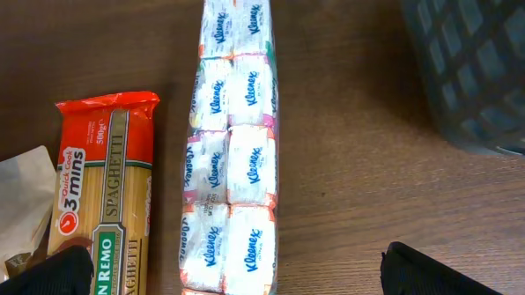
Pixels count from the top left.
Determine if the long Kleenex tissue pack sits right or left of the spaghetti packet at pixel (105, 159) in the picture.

right

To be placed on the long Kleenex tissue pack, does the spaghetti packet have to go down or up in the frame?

down

